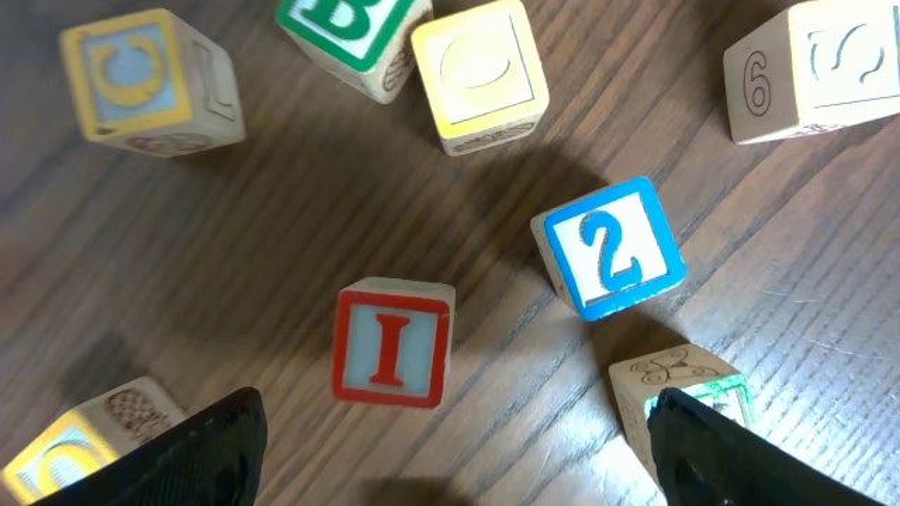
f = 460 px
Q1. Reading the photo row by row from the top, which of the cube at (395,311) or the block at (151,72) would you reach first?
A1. The block.

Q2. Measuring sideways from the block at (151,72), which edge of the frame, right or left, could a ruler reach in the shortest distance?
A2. Left.

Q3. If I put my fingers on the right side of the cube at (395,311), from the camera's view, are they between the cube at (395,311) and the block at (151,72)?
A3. No.

